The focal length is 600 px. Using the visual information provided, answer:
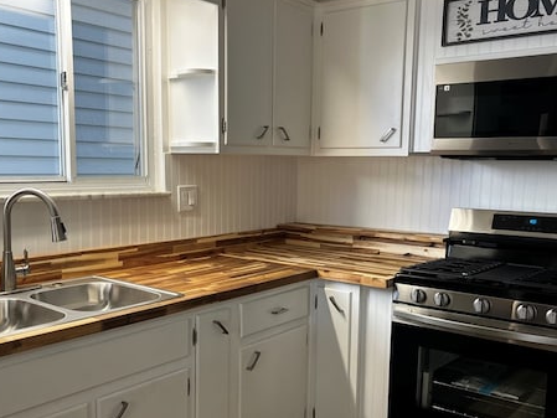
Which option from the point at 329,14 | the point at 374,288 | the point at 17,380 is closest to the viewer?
the point at 17,380

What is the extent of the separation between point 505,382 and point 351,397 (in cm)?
65

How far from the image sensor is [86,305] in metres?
2.22

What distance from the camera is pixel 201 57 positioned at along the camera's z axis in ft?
8.41

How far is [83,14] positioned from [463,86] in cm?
155

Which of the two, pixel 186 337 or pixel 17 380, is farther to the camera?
pixel 186 337

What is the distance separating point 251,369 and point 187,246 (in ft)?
2.36

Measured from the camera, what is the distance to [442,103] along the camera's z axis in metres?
2.58

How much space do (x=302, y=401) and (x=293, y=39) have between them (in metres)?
1.68

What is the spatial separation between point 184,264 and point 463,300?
1176 mm

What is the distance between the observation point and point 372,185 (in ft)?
10.3

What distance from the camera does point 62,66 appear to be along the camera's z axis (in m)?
2.33

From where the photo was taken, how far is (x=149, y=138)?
2.67m

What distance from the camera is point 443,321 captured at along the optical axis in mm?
2284

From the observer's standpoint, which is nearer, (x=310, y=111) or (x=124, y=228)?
(x=124, y=228)

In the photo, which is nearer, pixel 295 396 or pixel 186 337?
pixel 186 337

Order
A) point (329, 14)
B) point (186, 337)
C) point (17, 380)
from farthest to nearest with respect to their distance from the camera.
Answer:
1. point (329, 14)
2. point (186, 337)
3. point (17, 380)

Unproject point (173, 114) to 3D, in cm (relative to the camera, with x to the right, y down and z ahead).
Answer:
(-47, -42, 269)

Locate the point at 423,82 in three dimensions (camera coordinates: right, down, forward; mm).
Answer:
(648, -563, 2756)

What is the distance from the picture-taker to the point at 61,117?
2.35m

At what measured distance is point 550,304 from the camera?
2.06m

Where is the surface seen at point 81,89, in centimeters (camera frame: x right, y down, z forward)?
(-79, -47, 242)

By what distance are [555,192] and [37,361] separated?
85.1 inches
